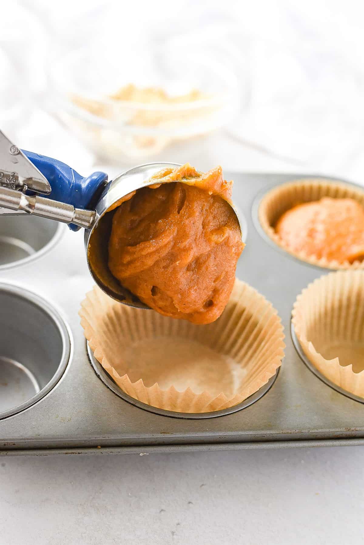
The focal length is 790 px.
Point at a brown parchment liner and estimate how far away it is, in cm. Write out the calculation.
Location: (223, 337)
Endpoints: (85, 337), (282, 350)
Apparent size = sqrt((282 - 85)^2 + (350 - 337)^2) = 197 px
Physical size: about 7.6 cm
Depth = focal length * physical size / apparent size = 790 * 7.6 / 197 = 30.5 cm
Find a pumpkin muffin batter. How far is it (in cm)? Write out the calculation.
Location: (178, 243)
Endpoints: (176, 168), (180, 318)
Apparent size = sqrt((180 - 176)^2 + (318 - 168)^2) = 150 px
Physical size: about 5.0 cm
Depth = focal length * physical size / apparent size = 790 * 5.0 / 150 = 26.3 cm
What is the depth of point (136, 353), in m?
0.317
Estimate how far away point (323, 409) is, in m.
0.277
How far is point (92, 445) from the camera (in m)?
0.263
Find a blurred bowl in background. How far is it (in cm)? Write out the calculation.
Location: (141, 97)
Endpoints: (48, 101), (238, 94)
Apparent size = sqrt((238 - 48)^2 + (101 - 94)^2) = 190 px
Physical size: about 10.4 cm
Depth = focal length * physical size / apparent size = 790 * 10.4 / 190 = 43.2 cm
